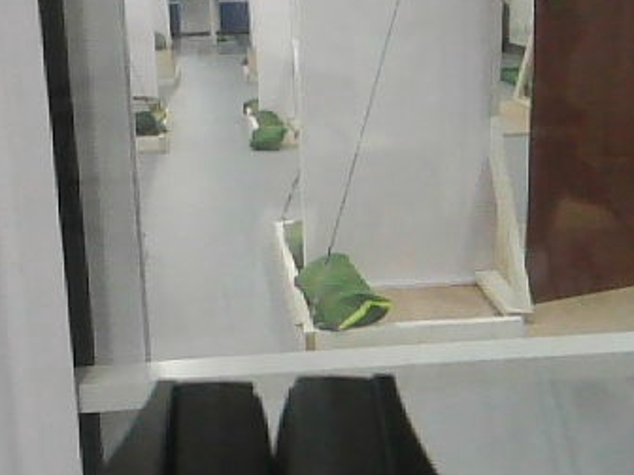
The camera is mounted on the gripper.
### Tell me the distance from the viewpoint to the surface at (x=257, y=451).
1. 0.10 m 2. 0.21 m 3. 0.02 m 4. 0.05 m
1

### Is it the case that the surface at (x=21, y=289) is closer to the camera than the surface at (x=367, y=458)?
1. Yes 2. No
2

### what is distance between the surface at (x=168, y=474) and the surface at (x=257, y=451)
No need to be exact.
0.01 m

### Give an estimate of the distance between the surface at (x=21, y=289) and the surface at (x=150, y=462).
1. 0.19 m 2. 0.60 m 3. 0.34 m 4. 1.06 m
1

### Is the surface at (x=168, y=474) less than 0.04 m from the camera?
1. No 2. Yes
1

